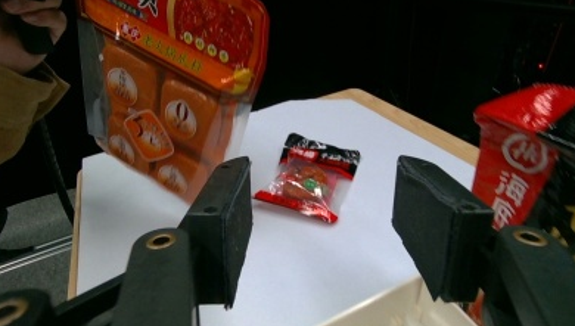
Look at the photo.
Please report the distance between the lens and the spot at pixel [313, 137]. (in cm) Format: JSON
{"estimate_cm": 54.3}

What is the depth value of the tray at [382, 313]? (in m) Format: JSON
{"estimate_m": 0.250}

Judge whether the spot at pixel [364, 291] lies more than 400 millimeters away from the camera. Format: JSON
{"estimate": false}

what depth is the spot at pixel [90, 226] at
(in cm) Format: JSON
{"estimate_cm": 40.8}

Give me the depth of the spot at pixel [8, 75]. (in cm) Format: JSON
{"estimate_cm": 31.6}

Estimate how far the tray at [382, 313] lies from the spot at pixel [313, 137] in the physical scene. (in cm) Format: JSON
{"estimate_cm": 33.5}

